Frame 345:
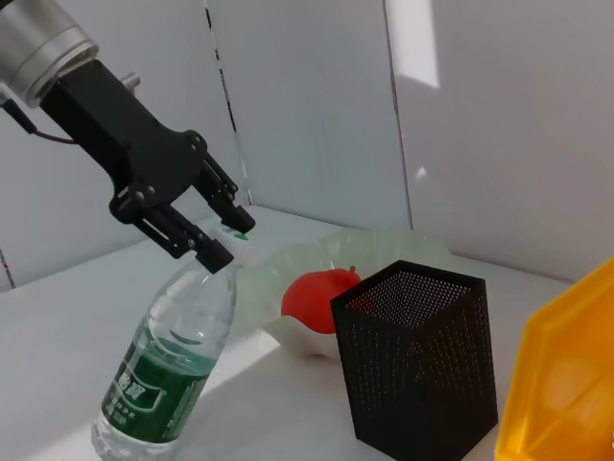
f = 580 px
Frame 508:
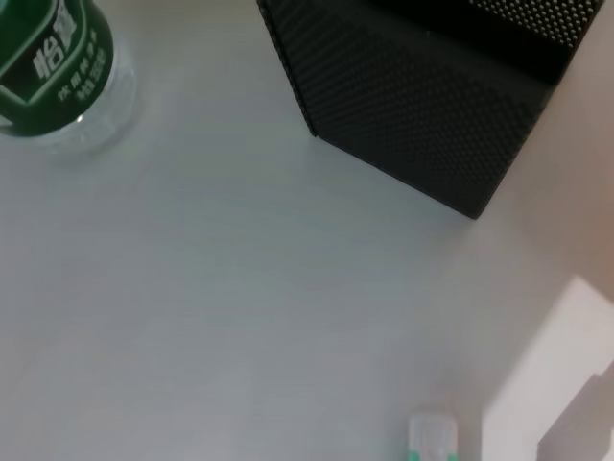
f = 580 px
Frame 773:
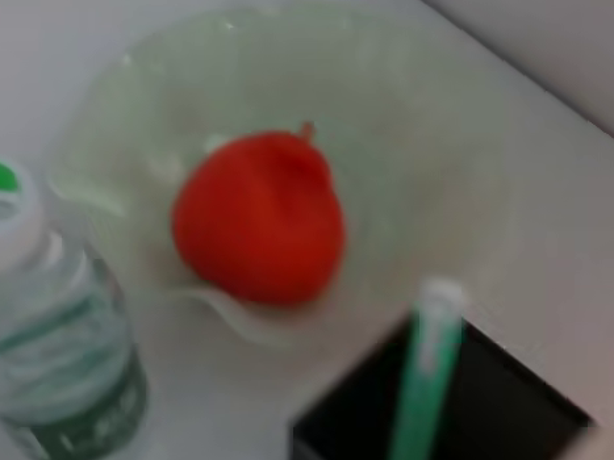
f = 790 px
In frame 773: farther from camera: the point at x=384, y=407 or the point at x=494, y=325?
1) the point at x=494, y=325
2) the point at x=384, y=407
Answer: 1
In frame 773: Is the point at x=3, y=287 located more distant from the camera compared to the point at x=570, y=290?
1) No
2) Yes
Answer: 1
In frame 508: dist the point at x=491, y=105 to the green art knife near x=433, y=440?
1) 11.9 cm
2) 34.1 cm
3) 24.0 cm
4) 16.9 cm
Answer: 1
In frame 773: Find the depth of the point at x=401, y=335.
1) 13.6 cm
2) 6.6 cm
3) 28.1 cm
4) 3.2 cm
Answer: 3
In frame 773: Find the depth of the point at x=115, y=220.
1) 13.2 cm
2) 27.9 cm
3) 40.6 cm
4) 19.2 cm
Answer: 3
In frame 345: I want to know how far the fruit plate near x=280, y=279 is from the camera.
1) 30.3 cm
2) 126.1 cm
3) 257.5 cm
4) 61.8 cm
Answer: 4
